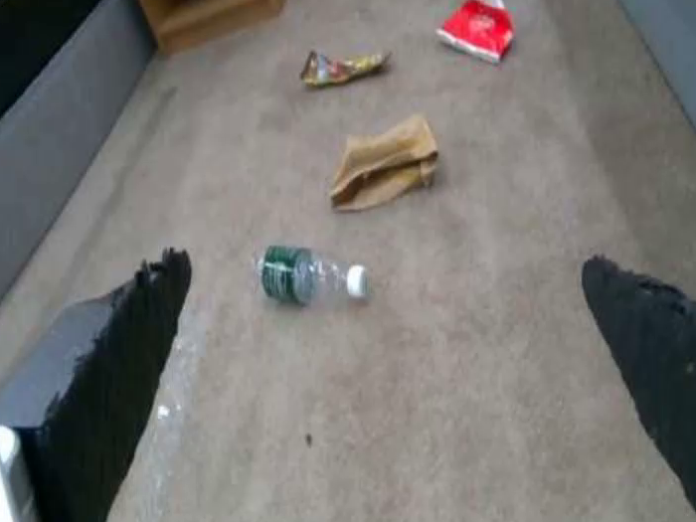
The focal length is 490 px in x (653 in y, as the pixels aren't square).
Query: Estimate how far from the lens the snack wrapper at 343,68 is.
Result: 108.1 cm
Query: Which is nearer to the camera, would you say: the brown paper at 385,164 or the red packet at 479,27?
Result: The brown paper
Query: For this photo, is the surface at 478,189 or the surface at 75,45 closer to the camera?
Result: The surface at 478,189
